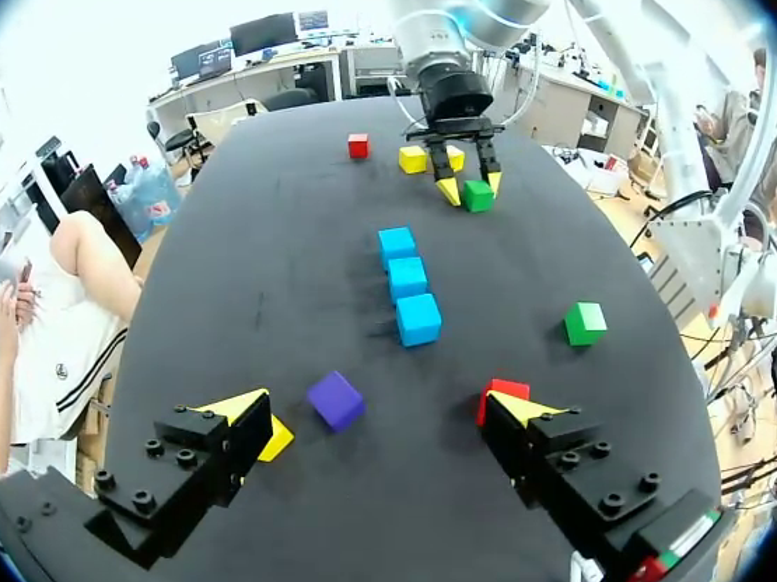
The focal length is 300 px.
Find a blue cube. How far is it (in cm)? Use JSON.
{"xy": [420, 322], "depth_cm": 22.7}
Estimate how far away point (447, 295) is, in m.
0.277
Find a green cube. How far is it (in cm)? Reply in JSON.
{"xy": [584, 322], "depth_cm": 21.7}
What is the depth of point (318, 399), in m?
0.192
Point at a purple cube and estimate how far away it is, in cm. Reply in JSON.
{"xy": [332, 396], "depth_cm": 19.3}
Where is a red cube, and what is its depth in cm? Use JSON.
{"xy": [357, 142], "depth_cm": 42.4}
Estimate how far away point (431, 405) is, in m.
0.215
